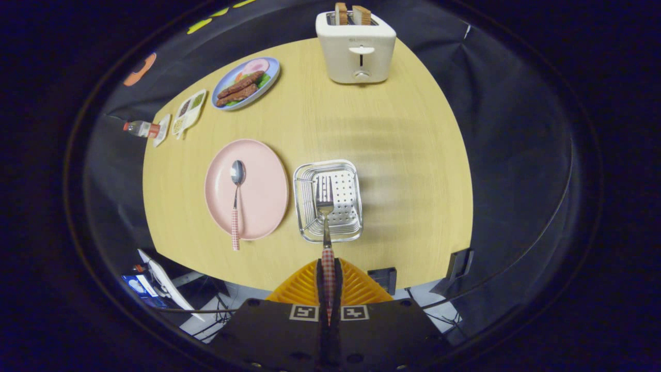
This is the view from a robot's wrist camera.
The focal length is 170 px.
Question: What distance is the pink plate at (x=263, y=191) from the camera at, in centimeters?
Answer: 29

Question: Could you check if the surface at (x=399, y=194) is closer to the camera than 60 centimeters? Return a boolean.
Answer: True

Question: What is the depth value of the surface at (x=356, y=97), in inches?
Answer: 11

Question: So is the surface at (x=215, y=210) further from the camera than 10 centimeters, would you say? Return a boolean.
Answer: True

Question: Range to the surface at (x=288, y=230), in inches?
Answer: 12

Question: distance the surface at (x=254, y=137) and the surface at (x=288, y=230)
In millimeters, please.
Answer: 227

